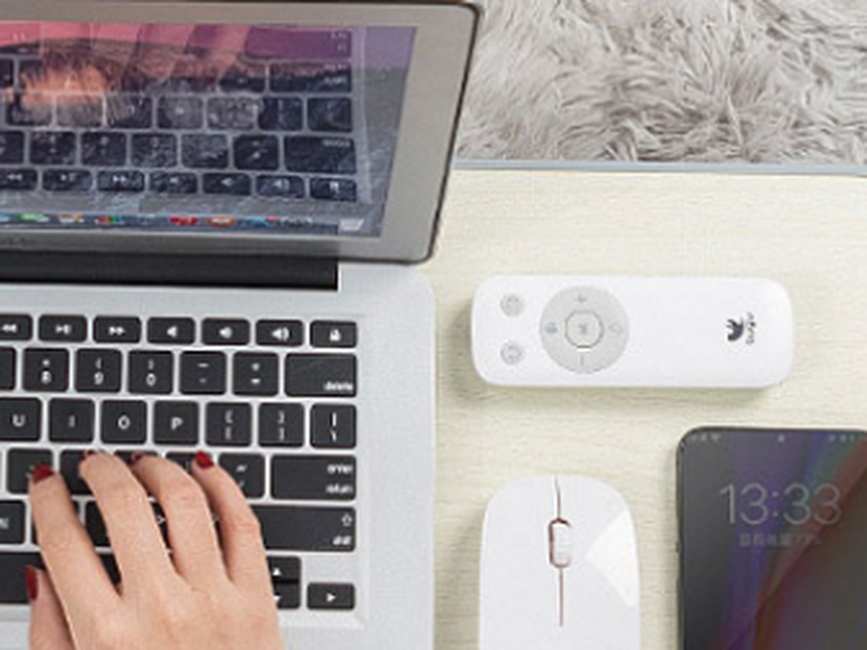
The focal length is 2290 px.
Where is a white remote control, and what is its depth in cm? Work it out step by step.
Location: (633, 331)
Endpoints: (473, 328), (793, 334)
Size in the image = sqrt((793 - 473)^2 + (334 - 328)^2) = 320 px
Actual size ≈ 11.6 cm
Depth = focal length * actual size / size in the image = 2290 * 11.6 / 320 = 83.0 cm
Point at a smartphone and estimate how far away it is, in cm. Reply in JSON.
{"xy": [785, 646], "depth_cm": 81.9}
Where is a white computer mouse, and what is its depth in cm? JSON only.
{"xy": [558, 633], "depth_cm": 81.1}
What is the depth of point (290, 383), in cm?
82.9
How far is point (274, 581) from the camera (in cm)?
82.1
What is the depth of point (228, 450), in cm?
82.8
